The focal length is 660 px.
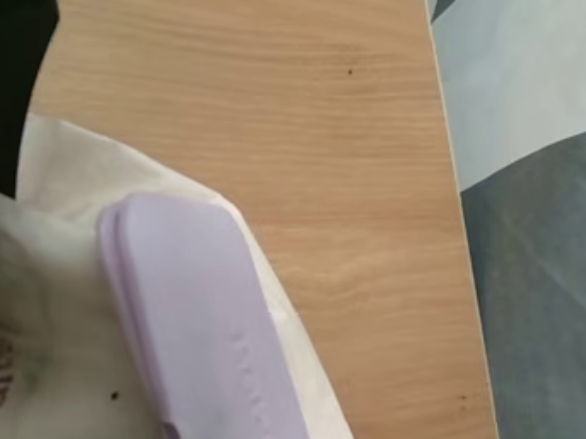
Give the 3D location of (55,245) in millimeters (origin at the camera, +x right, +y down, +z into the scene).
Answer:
(-49, 5, 136)

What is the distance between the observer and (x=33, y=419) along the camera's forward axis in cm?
14.0

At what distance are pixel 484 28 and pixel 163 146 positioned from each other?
0.654ft

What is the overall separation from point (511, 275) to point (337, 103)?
0.12m

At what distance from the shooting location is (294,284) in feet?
0.88

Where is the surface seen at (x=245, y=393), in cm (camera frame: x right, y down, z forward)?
(-1.0, 3.7, 13.6)

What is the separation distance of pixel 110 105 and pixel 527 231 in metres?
0.20

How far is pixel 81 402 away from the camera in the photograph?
0.14 m

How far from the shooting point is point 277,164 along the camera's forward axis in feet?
0.92

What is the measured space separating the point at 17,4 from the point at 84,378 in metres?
0.07

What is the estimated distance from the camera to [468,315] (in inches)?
12.63

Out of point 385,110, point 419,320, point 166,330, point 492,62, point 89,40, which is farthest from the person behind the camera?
point 492,62

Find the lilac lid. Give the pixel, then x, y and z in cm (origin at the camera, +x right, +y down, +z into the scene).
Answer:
(200, 320), at (-1.9, 2.1, 13.5)

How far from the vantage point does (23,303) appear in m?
0.14

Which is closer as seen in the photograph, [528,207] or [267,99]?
[267,99]

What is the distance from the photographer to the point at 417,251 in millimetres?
313

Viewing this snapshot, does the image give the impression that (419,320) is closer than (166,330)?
No

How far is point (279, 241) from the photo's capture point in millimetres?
271
